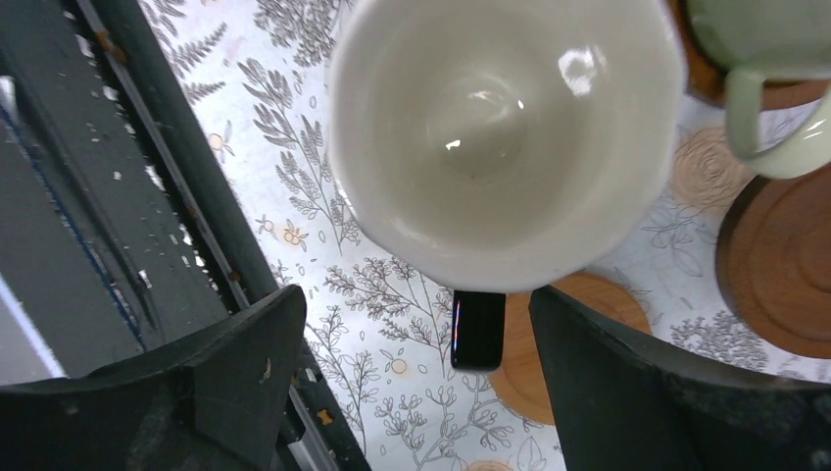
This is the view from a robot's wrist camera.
Which side edge of the image, left or right, would the pale green mug at pixel (765, 36) reach if pushed sideways along the longest route out? Return JSON.
Answer: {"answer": "left"}
If one arm comes in from the left edge of the photo and another from the right, which arm is nearer to the pale green mug at pixel (765, 36), right or left? Return JSON.
Answer: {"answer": "right"}
